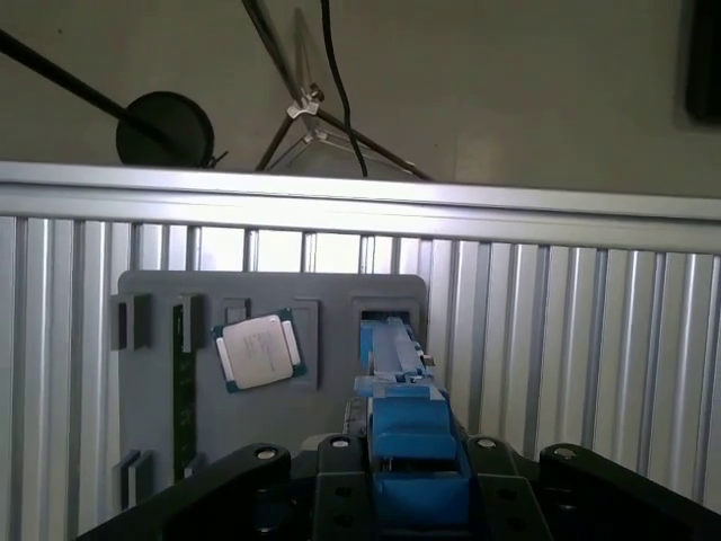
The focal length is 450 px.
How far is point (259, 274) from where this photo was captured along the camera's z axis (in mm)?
299

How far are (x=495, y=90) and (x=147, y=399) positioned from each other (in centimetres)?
107.5

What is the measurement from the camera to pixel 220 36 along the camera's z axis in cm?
107.4

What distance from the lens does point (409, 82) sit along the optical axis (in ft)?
3.569

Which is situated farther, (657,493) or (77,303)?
(77,303)

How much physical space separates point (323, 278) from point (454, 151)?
883 millimetres

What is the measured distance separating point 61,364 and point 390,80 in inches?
39.07

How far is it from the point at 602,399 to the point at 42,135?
128.7cm

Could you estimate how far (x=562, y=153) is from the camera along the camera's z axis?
1.095m

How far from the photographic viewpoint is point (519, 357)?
0.310 meters

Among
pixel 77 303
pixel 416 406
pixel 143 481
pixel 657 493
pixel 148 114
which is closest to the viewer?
pixel 657 493

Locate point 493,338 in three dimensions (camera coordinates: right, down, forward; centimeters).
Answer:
(9.3, 4.3, 31.0)

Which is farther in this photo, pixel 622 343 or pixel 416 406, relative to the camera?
pixel 622 343

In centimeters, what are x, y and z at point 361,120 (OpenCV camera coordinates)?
(0.3, -38.1, 108.4)

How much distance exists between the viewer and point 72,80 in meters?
0.751

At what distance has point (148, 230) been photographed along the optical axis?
0.305 metres

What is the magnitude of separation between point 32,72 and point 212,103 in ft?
1.471

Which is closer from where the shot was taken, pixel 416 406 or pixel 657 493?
pixel 657 493

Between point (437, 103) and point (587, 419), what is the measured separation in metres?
0.939

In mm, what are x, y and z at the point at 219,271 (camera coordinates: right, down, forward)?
(-94, -4, 299)

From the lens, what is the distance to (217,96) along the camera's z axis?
107.2 cm

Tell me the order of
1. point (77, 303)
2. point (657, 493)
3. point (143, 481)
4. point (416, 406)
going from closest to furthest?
point (657, 493) → point (416, 406) → point (143, 481) → point (77, 303)

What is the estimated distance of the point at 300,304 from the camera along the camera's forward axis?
0.294 m
